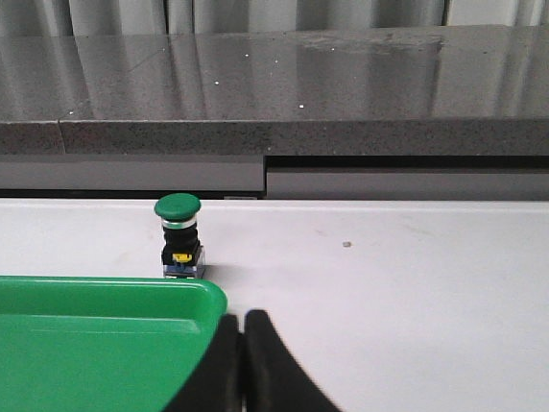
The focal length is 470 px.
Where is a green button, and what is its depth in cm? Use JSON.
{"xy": [177, 206], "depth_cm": 38.2}
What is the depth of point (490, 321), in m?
0.365
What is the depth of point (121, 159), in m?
0.547
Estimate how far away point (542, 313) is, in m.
0.370
